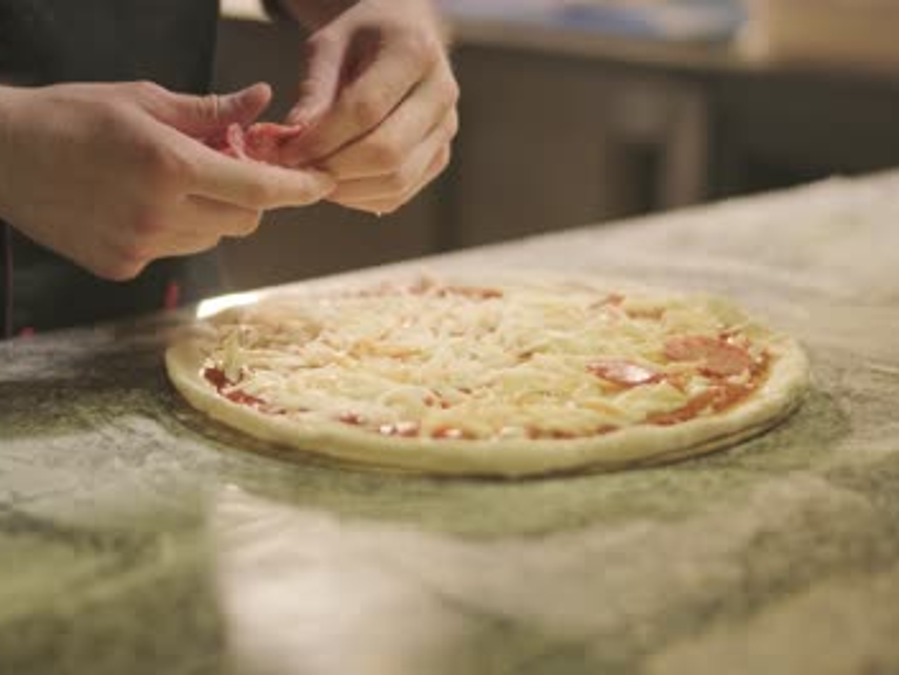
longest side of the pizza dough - 310 millimeters
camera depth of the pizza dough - 1077 millimeters
